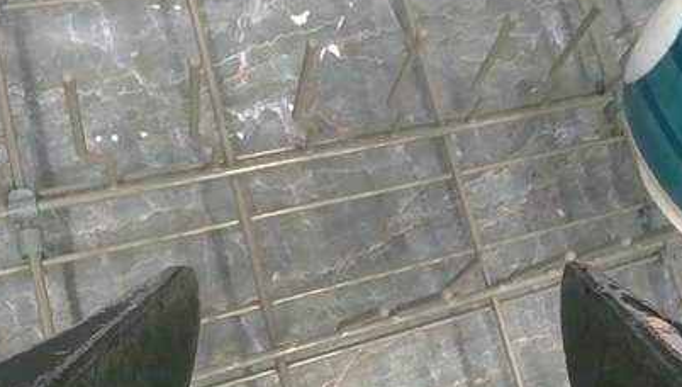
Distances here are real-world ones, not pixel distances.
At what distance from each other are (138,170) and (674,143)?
0.827ft

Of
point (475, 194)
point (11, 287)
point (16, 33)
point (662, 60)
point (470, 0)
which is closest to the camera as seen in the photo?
point (662, 60)

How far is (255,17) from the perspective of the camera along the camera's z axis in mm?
397

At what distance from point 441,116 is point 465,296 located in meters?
0.100

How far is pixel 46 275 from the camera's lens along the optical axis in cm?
34.3

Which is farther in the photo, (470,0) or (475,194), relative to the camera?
(470,0)

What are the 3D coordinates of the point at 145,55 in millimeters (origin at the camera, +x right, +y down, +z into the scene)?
(-98, -70, 377)

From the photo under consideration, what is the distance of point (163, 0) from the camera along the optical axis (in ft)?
1.267

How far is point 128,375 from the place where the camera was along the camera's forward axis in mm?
110

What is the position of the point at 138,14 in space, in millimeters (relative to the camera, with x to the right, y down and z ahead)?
(-103, -91, 381)

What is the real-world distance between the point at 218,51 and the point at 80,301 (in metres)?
0.142

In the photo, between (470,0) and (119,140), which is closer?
(119,140)

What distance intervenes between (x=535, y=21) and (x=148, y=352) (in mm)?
380

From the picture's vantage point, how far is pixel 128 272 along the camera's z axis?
35.2cm

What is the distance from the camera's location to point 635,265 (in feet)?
1.386

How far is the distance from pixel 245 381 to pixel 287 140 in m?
0.123

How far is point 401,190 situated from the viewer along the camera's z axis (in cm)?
39.5

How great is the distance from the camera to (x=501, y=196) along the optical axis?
0.410m

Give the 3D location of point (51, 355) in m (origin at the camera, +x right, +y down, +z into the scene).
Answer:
(-0.038, 0.022, 0.100)

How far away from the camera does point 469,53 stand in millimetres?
425

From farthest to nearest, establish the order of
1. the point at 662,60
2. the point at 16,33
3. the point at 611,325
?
the point at 16,33 > the point at 662,60 > the point at 611,325

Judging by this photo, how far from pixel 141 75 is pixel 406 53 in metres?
0.144

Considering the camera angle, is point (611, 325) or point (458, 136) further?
point (458, 136)
